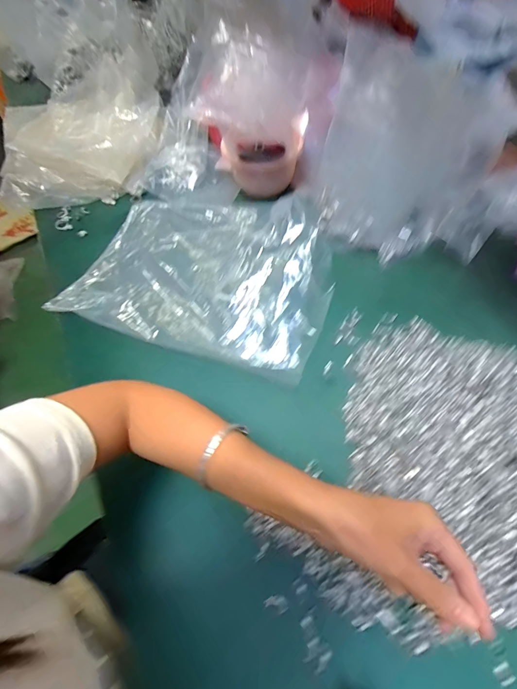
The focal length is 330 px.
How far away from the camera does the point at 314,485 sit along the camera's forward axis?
25.2 cm

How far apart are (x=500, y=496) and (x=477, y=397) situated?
10.2 centimetres

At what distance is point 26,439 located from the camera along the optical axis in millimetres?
237

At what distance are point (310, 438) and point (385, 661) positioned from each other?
8.34 inches

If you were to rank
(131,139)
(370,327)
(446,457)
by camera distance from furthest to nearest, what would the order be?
(131,139)
(370,327)
(446,457)

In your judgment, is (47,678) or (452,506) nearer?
(47,678)

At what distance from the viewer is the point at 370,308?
1.657 feet

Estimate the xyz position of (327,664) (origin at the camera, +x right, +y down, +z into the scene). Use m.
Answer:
(0.062, 0.289, 0.301)

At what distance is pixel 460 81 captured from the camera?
0.58m

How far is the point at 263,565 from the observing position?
34.3 centimetres

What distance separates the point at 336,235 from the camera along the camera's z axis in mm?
553

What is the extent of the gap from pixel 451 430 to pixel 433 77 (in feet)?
2.01

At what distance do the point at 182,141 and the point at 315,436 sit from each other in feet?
2.08

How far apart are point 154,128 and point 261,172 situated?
0.989 feet

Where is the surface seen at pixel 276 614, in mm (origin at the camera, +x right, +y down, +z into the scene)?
(17, 262, 323)

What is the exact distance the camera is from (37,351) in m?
1.36

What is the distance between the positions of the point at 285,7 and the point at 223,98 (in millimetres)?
291

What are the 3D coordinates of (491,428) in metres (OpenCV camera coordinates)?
(0.250, 0.090, 0.357)

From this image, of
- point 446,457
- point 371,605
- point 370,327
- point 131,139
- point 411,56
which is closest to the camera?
point 371,605

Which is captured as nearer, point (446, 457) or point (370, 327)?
point (446, 457)

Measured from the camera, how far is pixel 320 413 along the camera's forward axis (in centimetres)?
43.0

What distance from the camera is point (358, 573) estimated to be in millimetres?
329

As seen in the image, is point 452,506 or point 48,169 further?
point 48,169
